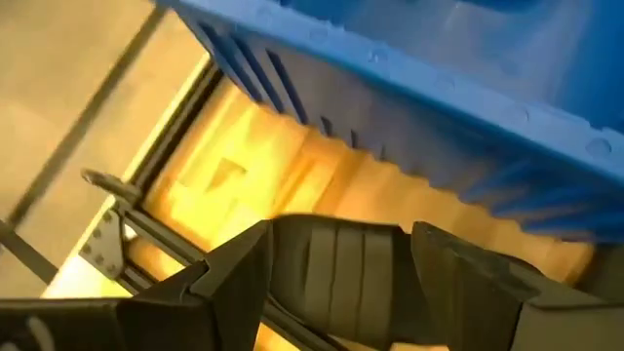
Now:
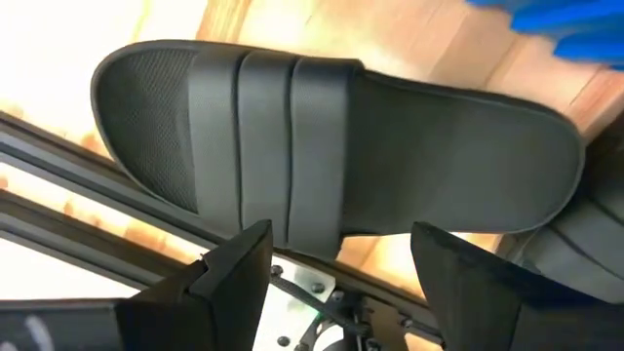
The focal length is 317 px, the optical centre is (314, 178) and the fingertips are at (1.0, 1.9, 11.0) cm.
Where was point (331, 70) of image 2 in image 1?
[384, 231]
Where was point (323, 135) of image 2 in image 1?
[380, 260]
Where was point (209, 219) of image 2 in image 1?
[310, 315]
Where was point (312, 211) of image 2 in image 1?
[372, 305]
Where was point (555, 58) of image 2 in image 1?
[523, 234]
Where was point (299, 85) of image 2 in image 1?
[369, 237]
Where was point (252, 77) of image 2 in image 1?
[345, 232]
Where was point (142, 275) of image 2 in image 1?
out of view
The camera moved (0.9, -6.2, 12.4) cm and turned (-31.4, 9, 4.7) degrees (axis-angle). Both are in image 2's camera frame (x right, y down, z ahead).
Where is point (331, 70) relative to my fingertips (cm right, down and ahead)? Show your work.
Match in image 1: (384, 231)
Lens distortion: small
Without the rotation = (384, 231) rotated by (31.4, -9, -4.7) degrees = (332, 47)
Shift in y = 47 - 70 = -23 px
Pixels from centre = 47 - 178 = -131 px
Depth = (focal length · move down - pixels from centre · move ahead) / shift = (317 · (-6.2) - (-131) · 12.4) / (-23) = (-1965.4 - (-1624.4)) / (-23) = -341 / (-23) = 14.8 cm
Right of the camera = (x - centre x) · depth / focal length = (331 - 314) · 14.8 / 317 = 0.8 cm
Down from the camera = (y - centre y) · depth / focal length = (70 - 178) · 14.8 / 317 = -5.0 cm
From the fingertips = (right, down, depth) - fingertips = (0.8, -5.0, 14.8) - (1.0, 1.9, 11.0) = (-0.2, -6.9, 3.8) cm
Would closing now pinch that exact spot? no
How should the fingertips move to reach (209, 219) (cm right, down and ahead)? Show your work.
Match in image 1: (310, 315)
Lens distortion: small
Without the rotation = (310, 315) rotated by (31.4, -9, -4.7) degrees = (264, 136)
Shift in y = 136 - 219 = -83 px
Pixels from centre = 136 - 178 = -42 px
Depth = (focal length · move down - pixels from centre · move ahead) / shift = (317 · (-6.2) - (-42) · 12.4) / (-83) = (-1965.4 - (-520.8)) / (-83) = -1444.6 / (-83) = 17.4 cm
Right of the camera = (x - centre x) · depth / focal length = (209 - 314) · 17.4 / 317 = -5.8 cm
Down from the camera = (y - centre y) · depth / focal length = (219 - 178) · 17.4 / 317 = 2.3 cm
From the fingertips = (right, down, depth) - fingertips = (-5.8, 2.3, 17.4) - (1.0, 1.9, 11.0) = (-6.8, 0.4, 6.4) cm
Would closing now pinch that exact spot? no
